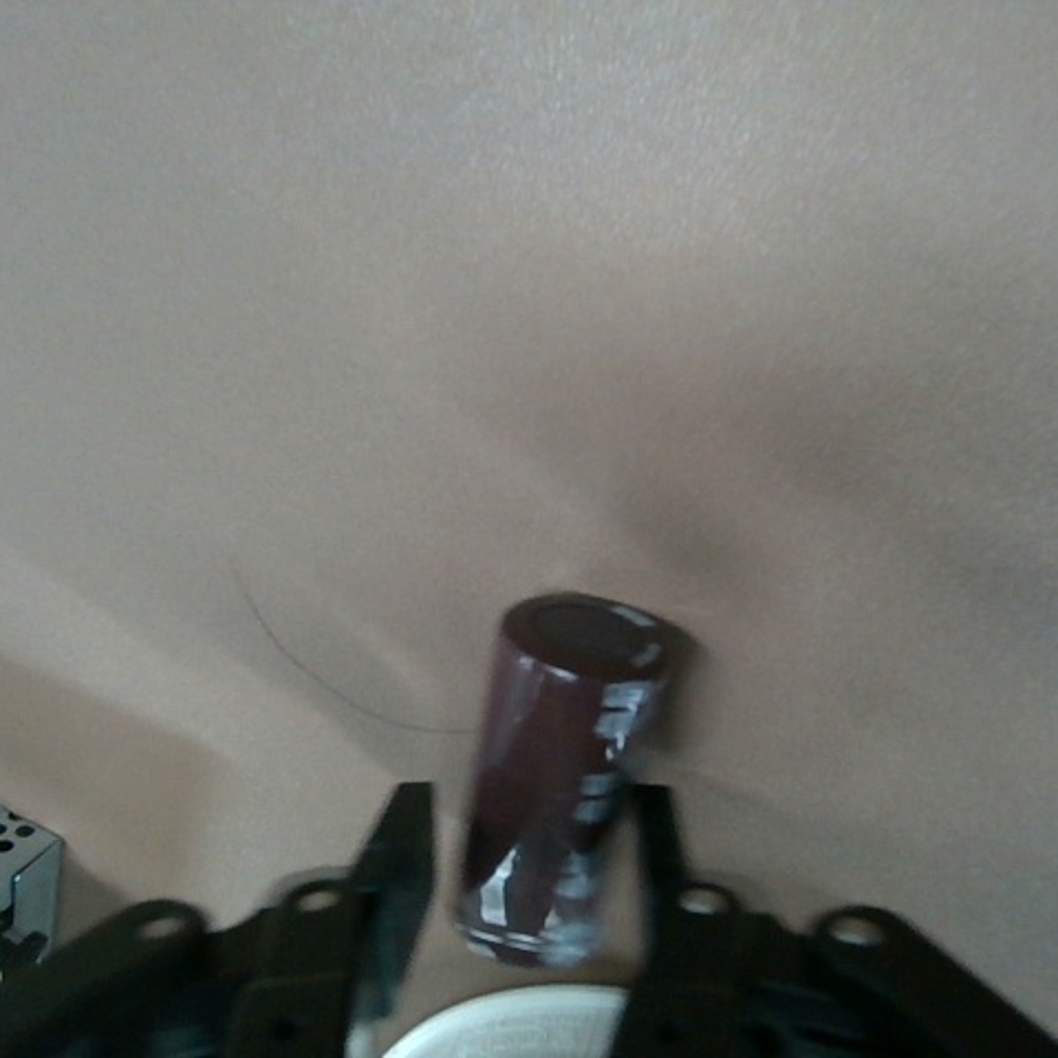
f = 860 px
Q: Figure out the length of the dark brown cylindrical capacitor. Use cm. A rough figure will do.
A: About 6 cm.
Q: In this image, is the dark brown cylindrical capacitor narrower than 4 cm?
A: Yes.
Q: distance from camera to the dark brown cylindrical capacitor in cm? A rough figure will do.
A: About 13 cm.
